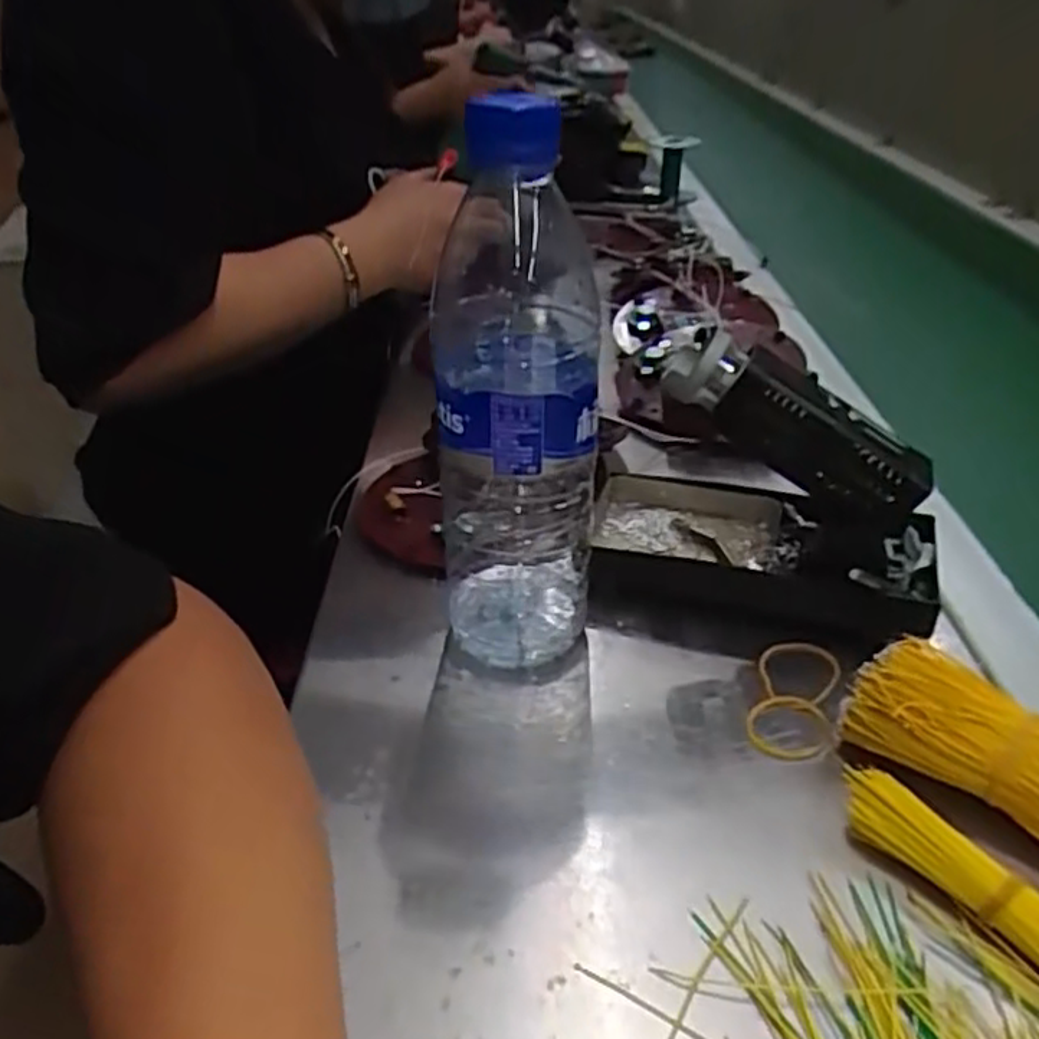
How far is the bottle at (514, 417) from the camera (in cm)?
35.9
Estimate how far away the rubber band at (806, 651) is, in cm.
37.8
